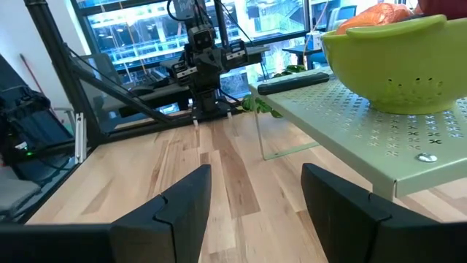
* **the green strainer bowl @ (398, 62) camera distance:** 15 cm.
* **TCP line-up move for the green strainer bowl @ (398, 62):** Right by 9 cm / up by 4 cm.
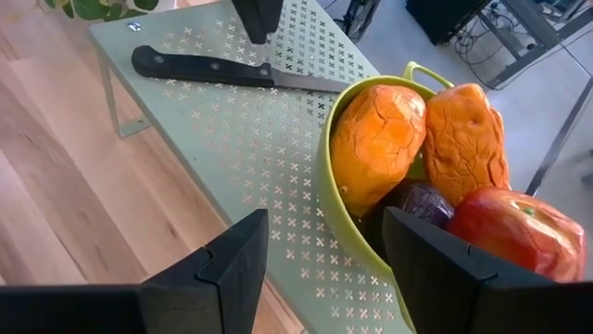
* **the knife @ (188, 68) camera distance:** 23 cm.
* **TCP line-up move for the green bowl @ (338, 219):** Right by 1 cm / down by 3 cm.
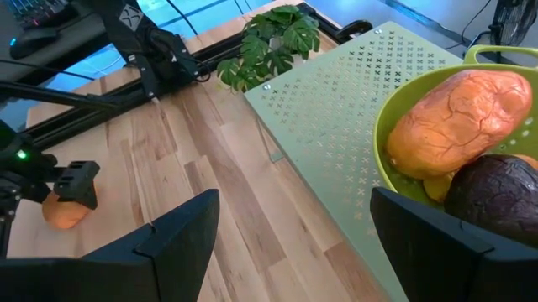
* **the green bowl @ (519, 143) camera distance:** 21 cm.
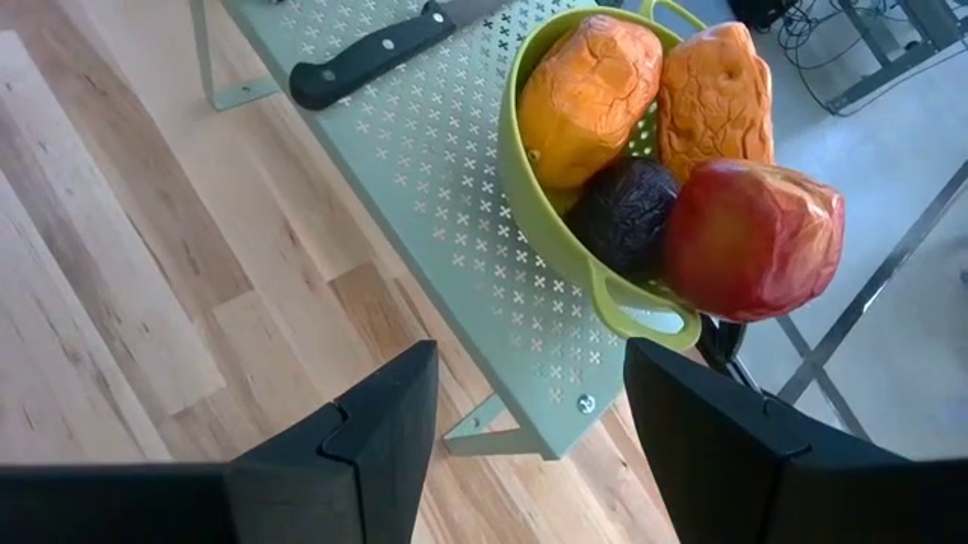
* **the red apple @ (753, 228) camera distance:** 17 cm.
